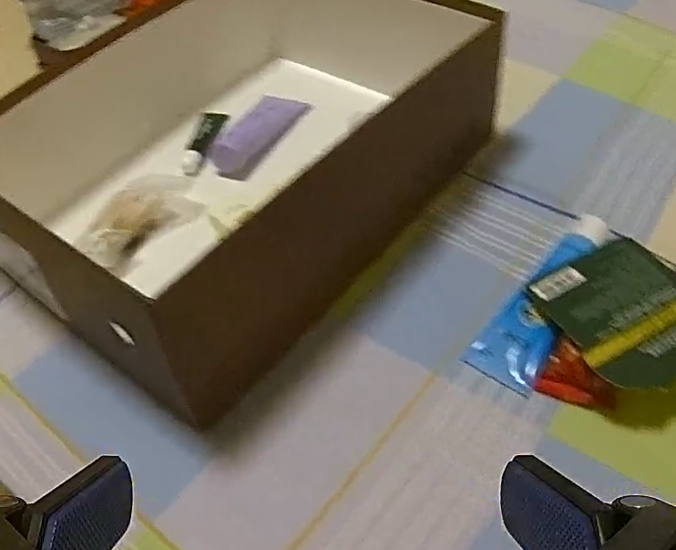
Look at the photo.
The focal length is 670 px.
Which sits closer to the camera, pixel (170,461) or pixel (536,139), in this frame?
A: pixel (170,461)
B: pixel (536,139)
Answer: A: pixel (170,461)
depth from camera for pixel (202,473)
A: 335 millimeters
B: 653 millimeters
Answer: A: 335 millimeters
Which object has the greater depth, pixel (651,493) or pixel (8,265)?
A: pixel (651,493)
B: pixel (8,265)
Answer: B: pixel (8,265)
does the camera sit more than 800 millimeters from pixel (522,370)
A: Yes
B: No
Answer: B: No
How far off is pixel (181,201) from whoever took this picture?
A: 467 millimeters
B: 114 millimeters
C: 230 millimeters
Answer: A: 467 millimeters
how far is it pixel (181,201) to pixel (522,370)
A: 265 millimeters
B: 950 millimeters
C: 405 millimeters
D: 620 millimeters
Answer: A: 265 millimeters
